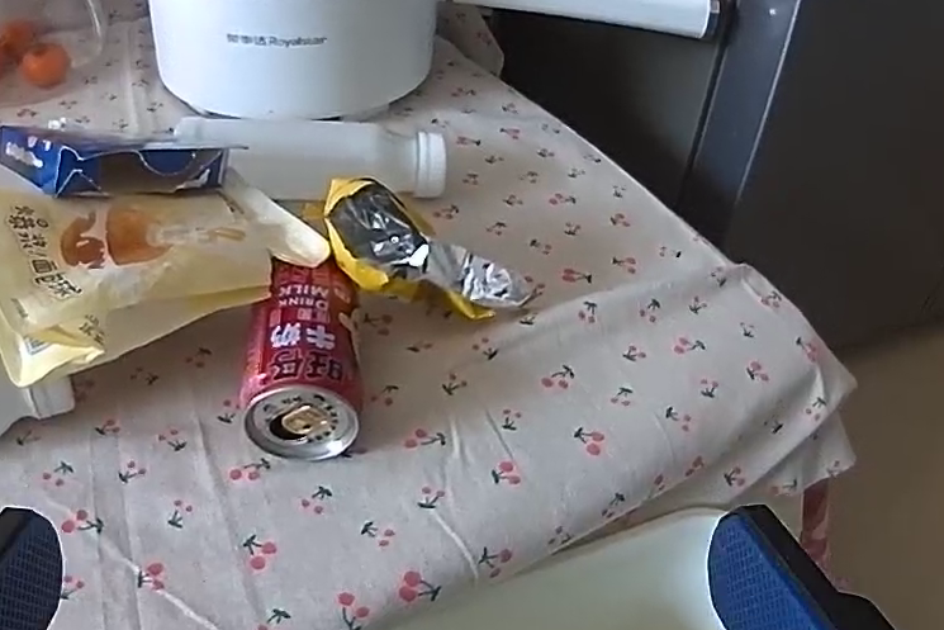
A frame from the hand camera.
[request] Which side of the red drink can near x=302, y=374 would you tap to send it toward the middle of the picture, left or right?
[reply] Left.
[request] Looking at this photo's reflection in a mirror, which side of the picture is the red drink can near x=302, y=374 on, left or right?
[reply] Right.
